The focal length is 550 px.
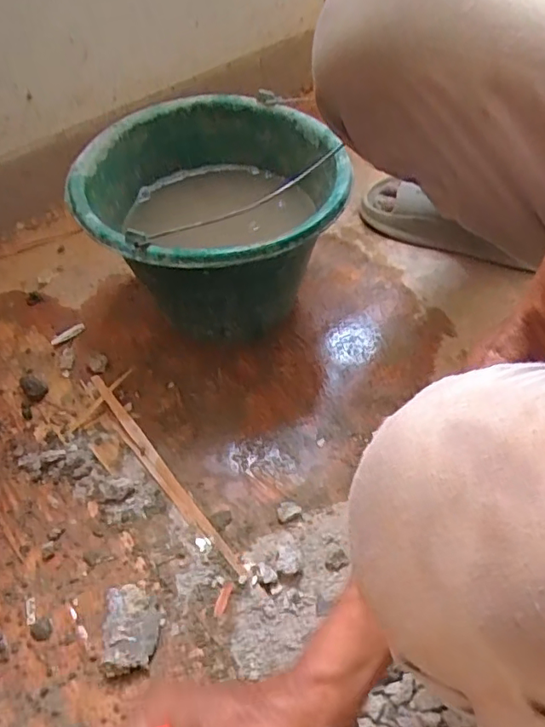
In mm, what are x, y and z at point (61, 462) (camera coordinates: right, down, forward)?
(-210, 99, 551)

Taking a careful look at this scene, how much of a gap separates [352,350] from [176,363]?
0.198m

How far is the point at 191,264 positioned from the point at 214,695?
32.0 centimetres

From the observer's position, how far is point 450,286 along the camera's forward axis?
0.668 m

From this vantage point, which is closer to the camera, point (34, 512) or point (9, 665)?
point (9, 665)

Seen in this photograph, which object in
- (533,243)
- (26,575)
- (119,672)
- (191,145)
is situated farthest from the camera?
(191,145)

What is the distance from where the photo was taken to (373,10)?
31.5 centimetres

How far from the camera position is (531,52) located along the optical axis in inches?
12.14

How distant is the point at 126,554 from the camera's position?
49.7cm

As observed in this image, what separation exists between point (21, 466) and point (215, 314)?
24.6 centimetres

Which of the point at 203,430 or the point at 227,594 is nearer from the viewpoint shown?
the point at 227,594

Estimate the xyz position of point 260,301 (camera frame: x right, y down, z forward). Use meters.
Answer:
(-0.013, -0.064, 0.574)

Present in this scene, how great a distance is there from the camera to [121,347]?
629 mm

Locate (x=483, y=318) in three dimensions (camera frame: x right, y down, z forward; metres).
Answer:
(0.243, -0.052, 0.637)

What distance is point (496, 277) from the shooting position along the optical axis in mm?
673

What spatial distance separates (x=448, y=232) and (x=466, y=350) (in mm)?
171

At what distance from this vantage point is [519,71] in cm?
31.1

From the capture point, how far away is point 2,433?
22.58 inches

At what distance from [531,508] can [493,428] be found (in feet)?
0.092

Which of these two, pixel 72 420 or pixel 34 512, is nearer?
pixel 34 512

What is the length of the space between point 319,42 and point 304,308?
0.335 metres

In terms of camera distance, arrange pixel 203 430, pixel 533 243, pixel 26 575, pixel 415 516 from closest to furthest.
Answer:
1. pixel 415 516
2. pixel 533 243
3. pixel 26 575
4. pixel 203 430

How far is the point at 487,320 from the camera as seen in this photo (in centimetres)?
63.4
